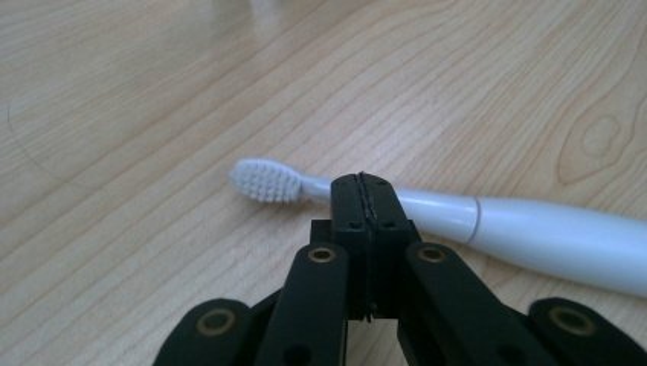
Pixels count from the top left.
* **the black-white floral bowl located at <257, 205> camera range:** not in view
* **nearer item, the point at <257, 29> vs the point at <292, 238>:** the point at <292, 238>
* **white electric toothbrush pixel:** <534, 232>
